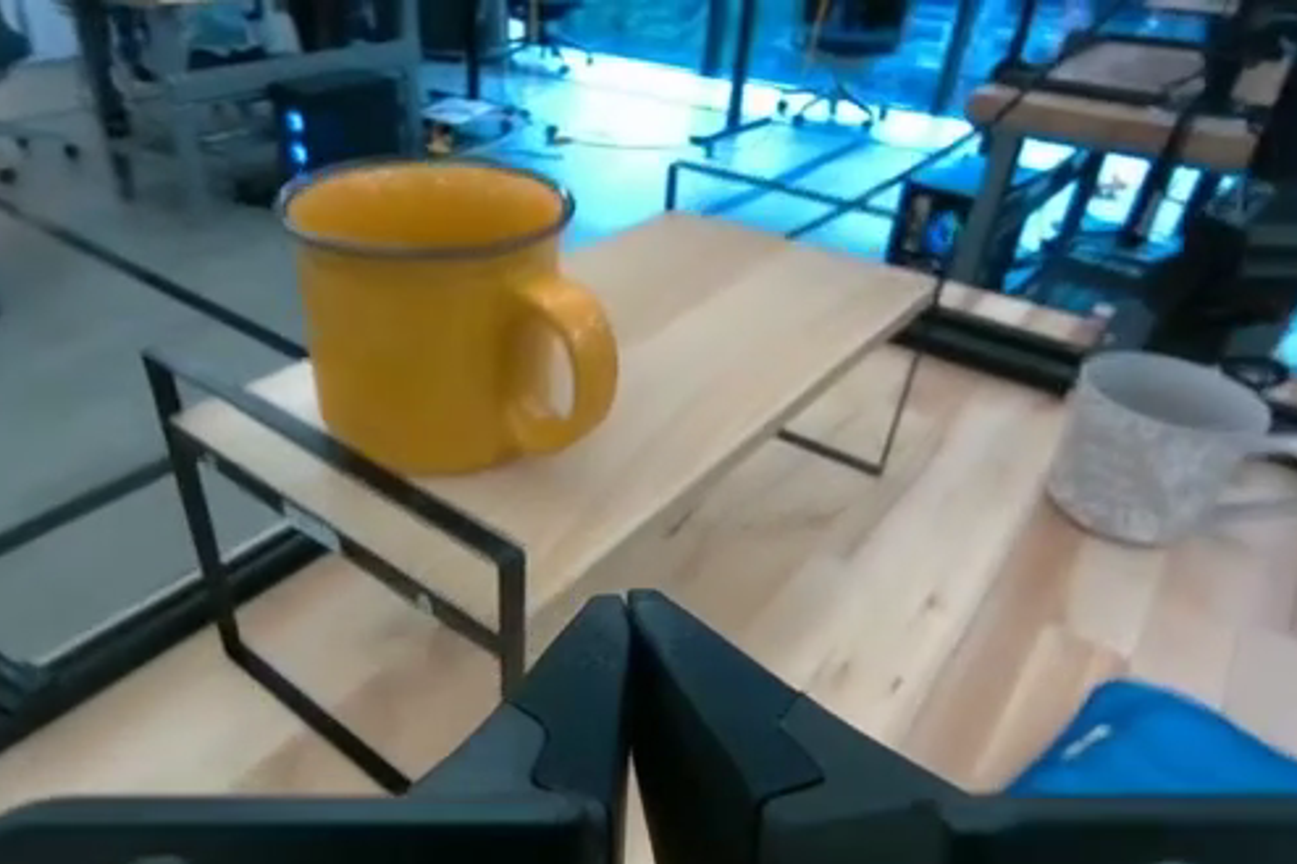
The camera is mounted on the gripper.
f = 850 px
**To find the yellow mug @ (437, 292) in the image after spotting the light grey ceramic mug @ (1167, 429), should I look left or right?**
Left.

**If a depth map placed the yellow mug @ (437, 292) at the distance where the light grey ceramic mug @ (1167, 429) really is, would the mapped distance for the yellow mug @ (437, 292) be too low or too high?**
Too high.

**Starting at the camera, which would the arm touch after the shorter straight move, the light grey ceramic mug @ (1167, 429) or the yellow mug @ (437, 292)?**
The yellow mug.

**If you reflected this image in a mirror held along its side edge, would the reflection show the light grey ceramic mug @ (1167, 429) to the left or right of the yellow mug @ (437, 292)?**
Left.

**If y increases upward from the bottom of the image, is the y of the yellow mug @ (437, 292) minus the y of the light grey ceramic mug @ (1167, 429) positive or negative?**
Positive.

